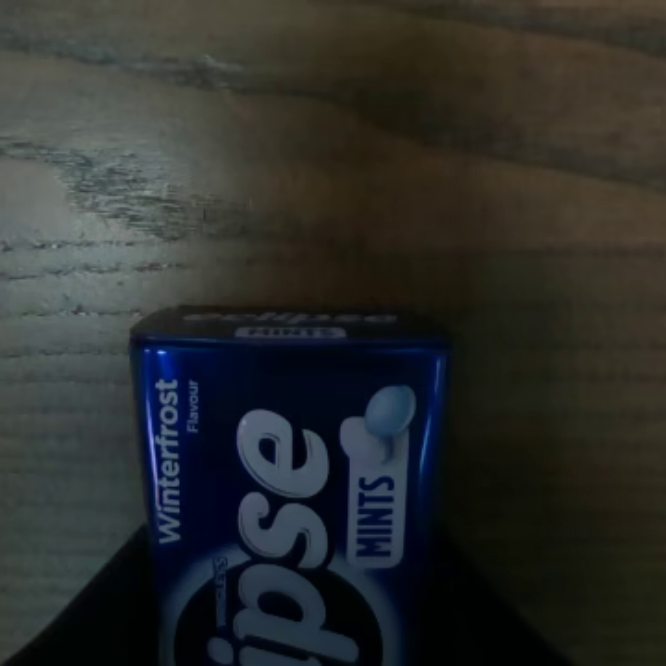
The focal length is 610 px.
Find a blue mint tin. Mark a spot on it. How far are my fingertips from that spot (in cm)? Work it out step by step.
Where the fingertips would meet: at (303, 525), depth ≈ 9.9 cm
Blue mint tin: at (296, 483), depth ≈ 6.9 cm
Ahead = object depth - fingertip depth = 6.9 - 9.9 = -3.0 cm
Right of the fingertips ≈ -0.1 cm
Down from the fingertips ≈ -1.4 cm
Total distance = √(ahead² + right² + down²) = √((-3.0)² + (-0.1)² + (-1.4)²) = 3.3 cm
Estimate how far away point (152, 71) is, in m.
0.086
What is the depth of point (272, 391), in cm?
6.8
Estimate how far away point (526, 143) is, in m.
0.088
